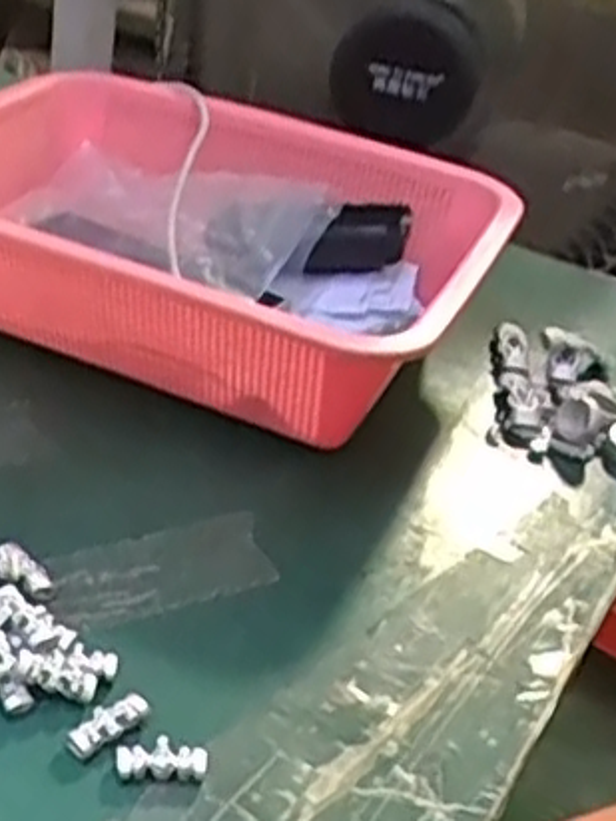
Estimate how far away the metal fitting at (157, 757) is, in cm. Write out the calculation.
Edges: (115, 757), (208, 759)
True span ≈ 3.2 cm
Span in the image = √((208 − 115)² + (759 − 757)²) = 93 px
Focal length ≈ 1140 px
Distance from the camera = focal length × true span ÷ span in the image = 1140 × 3.2 ÷ 93 = 39.2 cm
